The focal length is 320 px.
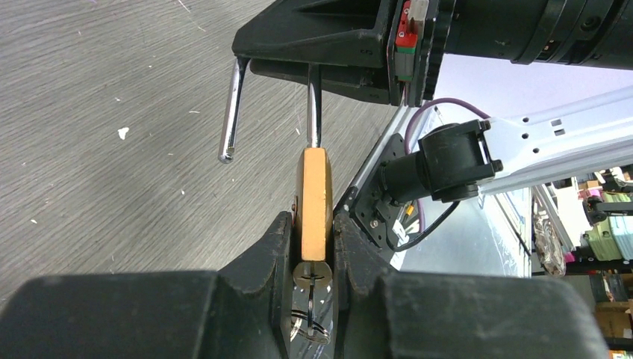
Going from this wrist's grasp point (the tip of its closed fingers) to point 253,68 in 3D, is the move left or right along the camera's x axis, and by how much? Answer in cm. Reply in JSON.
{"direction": "left", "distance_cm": 3.2}

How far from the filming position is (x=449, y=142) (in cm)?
36.4

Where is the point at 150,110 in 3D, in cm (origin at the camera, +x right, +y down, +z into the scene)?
(-13.7, -5.9, 26.4)

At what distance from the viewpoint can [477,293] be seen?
1.30 inches

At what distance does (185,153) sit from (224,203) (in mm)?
54

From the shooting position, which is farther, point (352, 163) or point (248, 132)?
point (352, 163)

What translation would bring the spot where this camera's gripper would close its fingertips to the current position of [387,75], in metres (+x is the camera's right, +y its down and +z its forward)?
(0.037, -0.069, 0.005)

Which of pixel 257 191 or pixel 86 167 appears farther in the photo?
pixel 257 191

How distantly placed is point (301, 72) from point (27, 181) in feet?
0.604

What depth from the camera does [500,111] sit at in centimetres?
64.4

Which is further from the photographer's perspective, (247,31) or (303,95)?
(303,95)

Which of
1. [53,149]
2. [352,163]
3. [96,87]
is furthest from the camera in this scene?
[352,163]

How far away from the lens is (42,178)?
20.4 centimetres

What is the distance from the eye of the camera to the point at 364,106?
495 mm

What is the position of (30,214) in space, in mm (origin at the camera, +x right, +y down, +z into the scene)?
(-175, 20, 196)

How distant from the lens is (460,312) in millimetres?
32

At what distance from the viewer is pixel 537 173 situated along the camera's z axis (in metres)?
0.532

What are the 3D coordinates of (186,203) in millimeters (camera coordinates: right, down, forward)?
(-106, 18, 265)

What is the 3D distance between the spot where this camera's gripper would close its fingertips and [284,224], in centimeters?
2.8

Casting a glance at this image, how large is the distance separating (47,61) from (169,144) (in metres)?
0.096

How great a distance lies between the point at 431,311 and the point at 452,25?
0.137 metres

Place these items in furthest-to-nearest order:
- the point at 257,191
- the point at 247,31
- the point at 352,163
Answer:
the point at 352,163 > the point at 257,191 > the point at 247,31

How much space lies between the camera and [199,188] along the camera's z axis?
27.6cm

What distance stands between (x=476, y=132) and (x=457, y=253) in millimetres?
306

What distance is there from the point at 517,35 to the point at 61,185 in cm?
27.0

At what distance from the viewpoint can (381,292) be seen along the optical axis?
42mm

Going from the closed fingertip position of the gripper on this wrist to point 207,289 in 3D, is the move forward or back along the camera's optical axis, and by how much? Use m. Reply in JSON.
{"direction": "back", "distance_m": 0.109}
